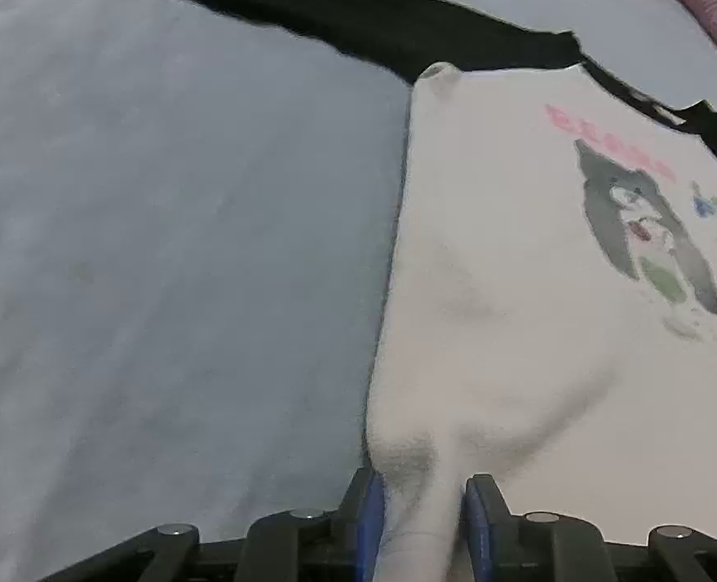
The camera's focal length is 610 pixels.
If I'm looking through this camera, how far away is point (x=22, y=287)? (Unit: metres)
0.163

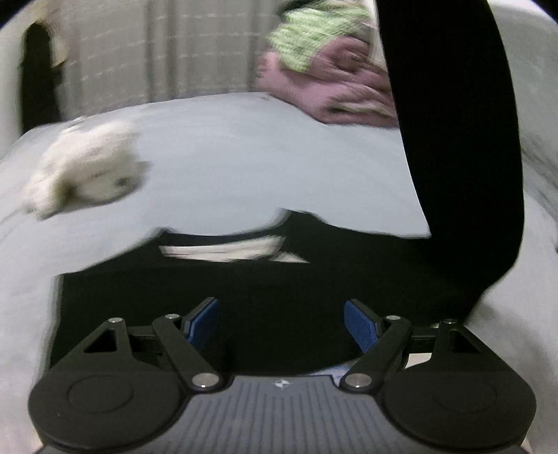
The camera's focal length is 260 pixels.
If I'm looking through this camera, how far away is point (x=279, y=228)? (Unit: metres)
0.286

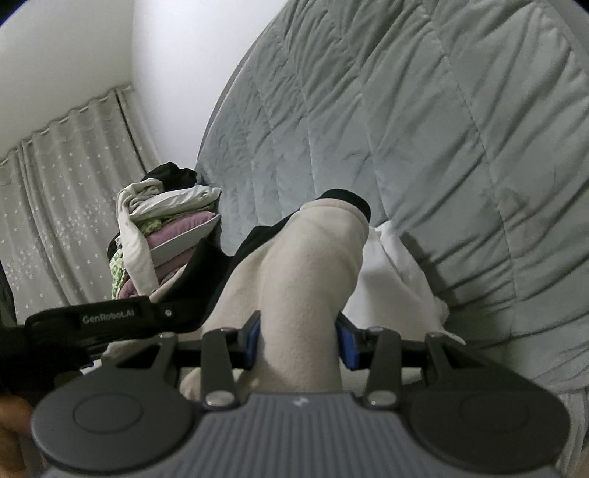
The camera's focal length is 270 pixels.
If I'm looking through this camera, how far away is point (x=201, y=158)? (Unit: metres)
1.030

